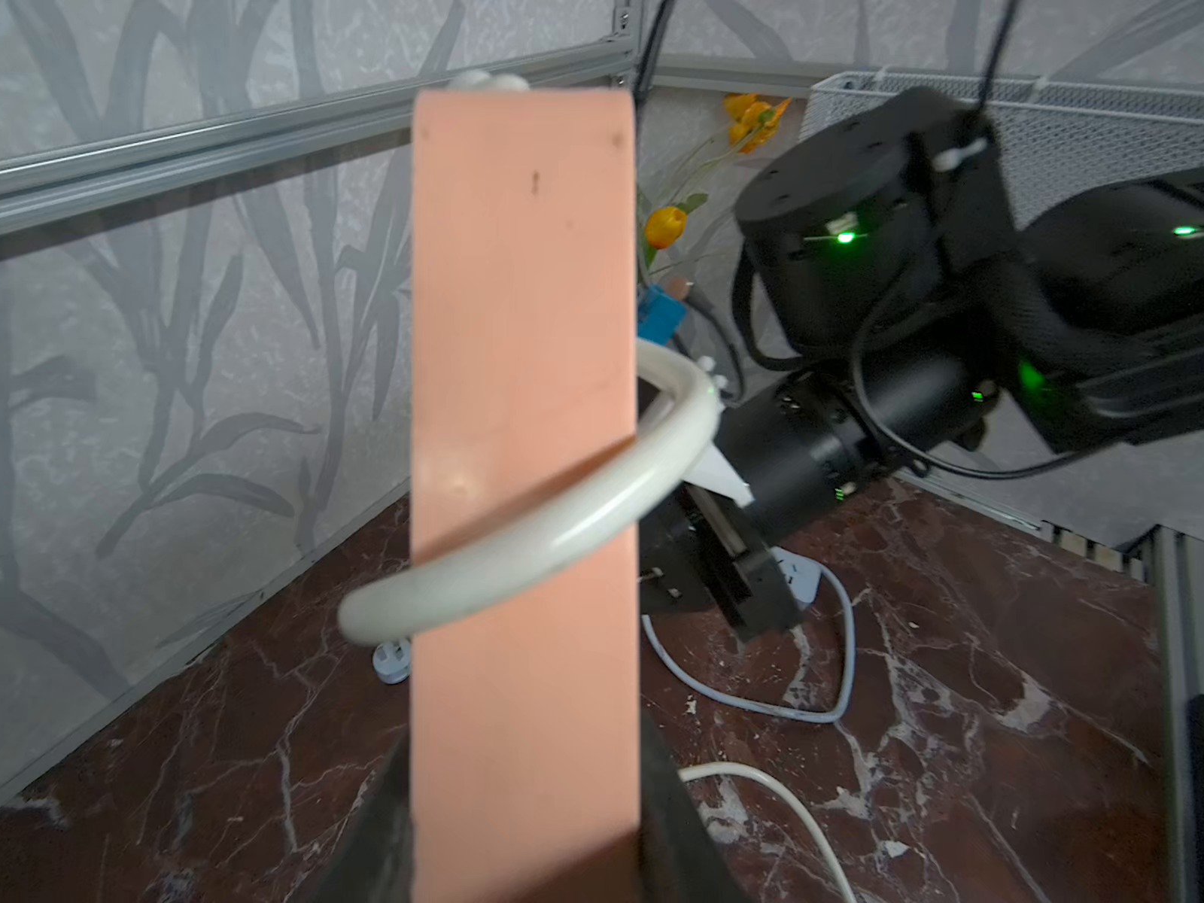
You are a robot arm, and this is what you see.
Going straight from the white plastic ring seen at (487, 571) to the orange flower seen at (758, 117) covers 28 in.
